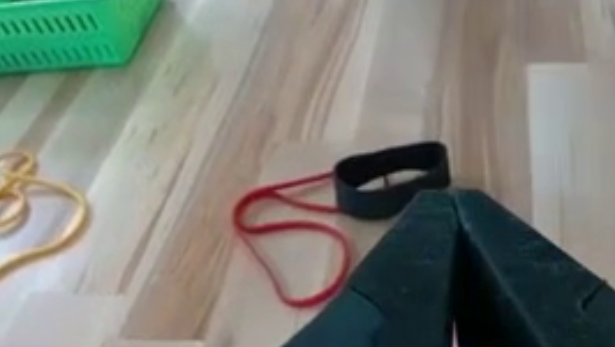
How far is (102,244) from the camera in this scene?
36.9 cm

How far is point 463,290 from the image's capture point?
86 millimetres

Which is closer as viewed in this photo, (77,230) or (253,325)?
(253,325)

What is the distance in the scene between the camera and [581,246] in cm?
30.4

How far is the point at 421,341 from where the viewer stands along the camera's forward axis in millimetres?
64

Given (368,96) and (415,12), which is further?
(415,12)

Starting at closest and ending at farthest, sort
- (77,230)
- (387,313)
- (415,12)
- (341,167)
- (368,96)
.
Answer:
(387,313) < (341,167) < (77,230) < (368,96) < (415,12)

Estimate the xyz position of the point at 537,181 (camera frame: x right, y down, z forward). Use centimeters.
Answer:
(10.5, 0.4, 33.4)

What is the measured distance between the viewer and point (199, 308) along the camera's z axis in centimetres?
32.8

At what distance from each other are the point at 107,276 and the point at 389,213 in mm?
130

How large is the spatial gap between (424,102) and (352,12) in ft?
0.35

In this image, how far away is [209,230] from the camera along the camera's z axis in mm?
359

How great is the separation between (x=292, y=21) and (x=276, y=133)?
0.349 ft

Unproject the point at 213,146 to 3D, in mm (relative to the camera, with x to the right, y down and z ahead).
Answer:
(-48, -15, 402)

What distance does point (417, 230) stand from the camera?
0.09 metres

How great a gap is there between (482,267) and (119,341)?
0.27 metres

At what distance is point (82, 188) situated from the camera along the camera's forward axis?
0.40 m

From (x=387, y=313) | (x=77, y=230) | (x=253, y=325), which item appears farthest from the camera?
(x=77, y=230)

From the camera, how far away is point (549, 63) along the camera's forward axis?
0.39m

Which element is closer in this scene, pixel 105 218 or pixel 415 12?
pixel 105 218

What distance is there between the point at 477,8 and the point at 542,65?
0.238 ft

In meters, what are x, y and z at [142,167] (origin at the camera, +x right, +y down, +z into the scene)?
(-0.084, -0.004, 0.402)

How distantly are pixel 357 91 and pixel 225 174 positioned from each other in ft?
0.28
